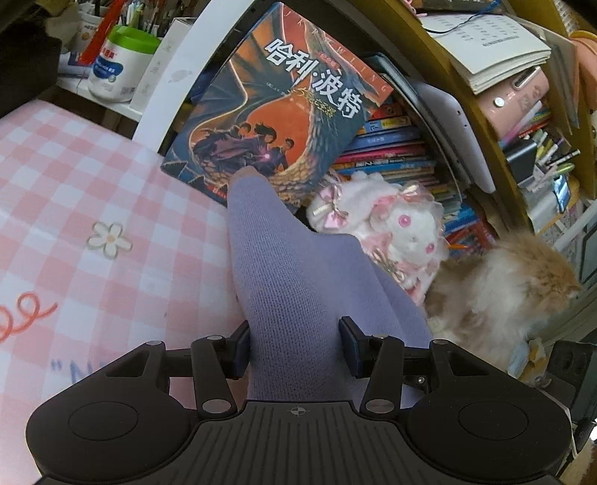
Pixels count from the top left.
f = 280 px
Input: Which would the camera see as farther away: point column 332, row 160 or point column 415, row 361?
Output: Point column 332, row 160
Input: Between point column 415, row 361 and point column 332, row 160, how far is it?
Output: About 26.0 cm
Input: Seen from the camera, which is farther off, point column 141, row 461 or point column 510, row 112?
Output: Point column 510, row 112
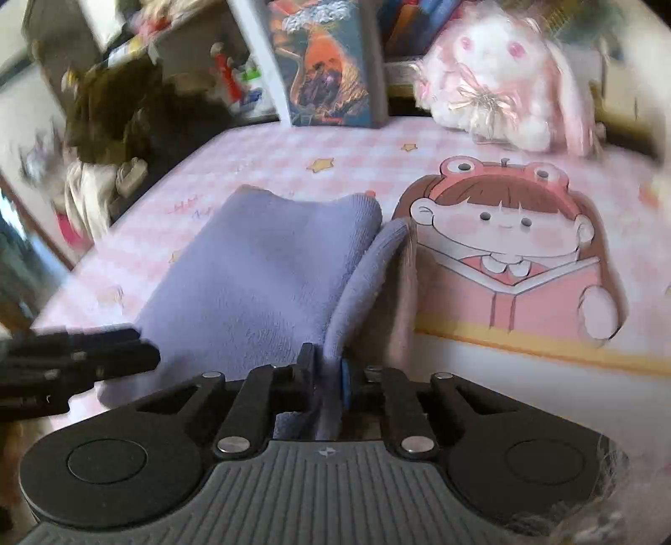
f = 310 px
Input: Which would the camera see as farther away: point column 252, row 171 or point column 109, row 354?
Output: Point column 252, row 171
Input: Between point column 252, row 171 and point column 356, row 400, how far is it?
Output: About 39.5 cm
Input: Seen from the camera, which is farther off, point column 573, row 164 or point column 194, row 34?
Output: Point column 194, row 34
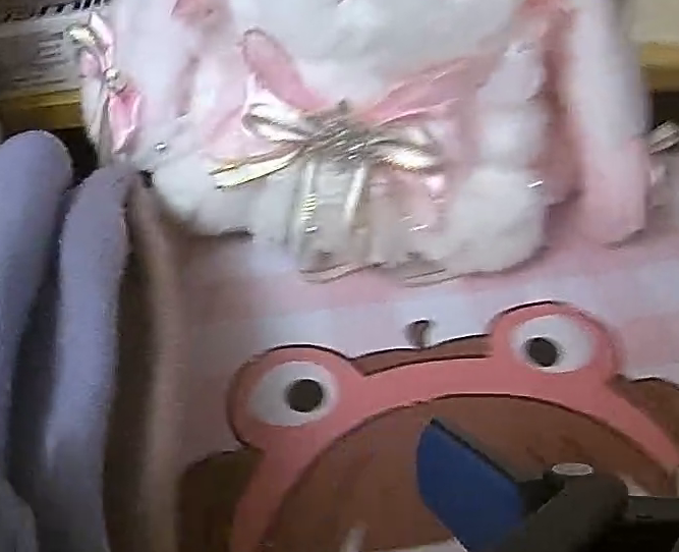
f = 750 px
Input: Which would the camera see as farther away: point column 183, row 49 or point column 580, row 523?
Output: Point column 183, row 49
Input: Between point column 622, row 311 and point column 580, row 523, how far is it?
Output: About 21.7 cm
